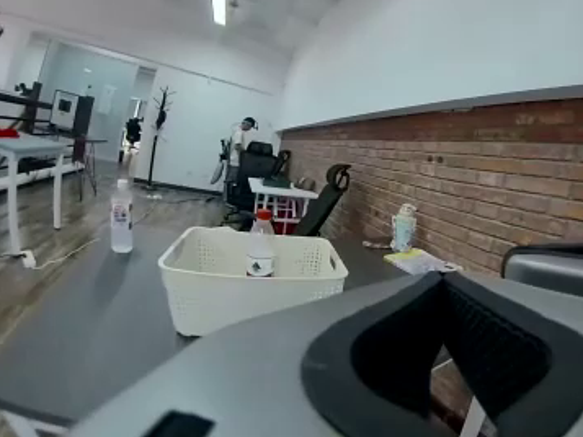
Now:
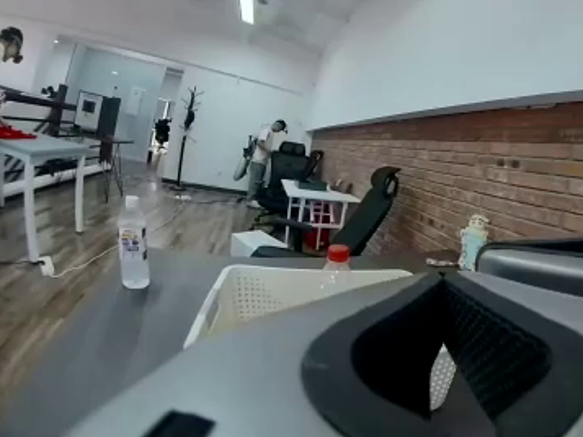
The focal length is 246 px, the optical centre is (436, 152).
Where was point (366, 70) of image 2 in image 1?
[328, 75]
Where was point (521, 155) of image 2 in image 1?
[445, 152]
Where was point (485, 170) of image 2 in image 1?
[418, 165]
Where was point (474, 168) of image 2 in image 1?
[410, 164]
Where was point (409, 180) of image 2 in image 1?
[360, 176]
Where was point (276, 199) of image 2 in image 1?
[244, 197]
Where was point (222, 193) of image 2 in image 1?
[193, 192]
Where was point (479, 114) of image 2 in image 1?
[415, 117]
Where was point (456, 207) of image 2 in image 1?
[396, 199]
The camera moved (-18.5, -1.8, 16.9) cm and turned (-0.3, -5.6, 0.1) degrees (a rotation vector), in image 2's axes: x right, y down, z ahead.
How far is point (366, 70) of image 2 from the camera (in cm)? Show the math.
In image 1: (328, 75)
Lens distortion: too large to triangulate
Estimated depth ≈ 214.9 cm
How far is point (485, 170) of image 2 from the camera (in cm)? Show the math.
In image 1: (418, 165)
Lens distortion: small
Without the rotation = (418, 165) rotated by (0.3, 5.6, -0.1) degrees = (442, 164)
Parallax in x = 442 − 485 = -43 px
Pixels from centre = 442 − 436 = 6 px
Depth = (focal length × move right − pixels from centre × move ahead) / parallax = (246 × (-18.5) − 6 × 16.9) / (-43) = (-4551 − 101.4) / (-43) = -4652.4 / (-43) = 108.2 cm
